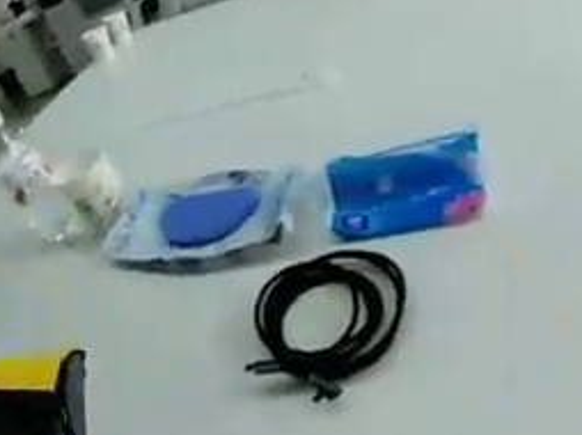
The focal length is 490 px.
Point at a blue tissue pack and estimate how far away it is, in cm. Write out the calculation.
Position in the image: (425, 184)
Edges: (333, 202), (479, 173)
Size in the image = √((479 - 333)² + (202 - 173)²) = 149 px
True size ≈ 12.5 cm
Distance = focal length × true size / size in the image = 490 × 12.5 / 149 = 41.1 cm
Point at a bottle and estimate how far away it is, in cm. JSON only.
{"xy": [37, 184], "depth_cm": 47.9}
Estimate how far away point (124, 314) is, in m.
0.39
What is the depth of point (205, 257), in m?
0.40
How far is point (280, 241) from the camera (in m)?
0.41
